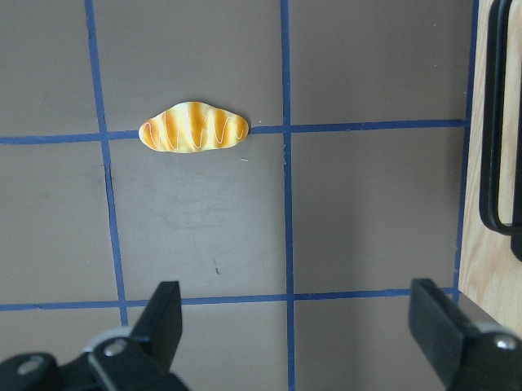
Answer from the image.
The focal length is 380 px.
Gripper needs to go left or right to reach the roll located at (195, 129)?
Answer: Confirmed: left.
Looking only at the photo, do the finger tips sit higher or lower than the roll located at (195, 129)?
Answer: In the photo, the finger tips appear lower than the roll located at (195, 129).
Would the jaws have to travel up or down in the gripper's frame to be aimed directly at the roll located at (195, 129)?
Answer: Move up.
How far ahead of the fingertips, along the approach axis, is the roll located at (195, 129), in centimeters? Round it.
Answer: Looks like 32 centimeters.
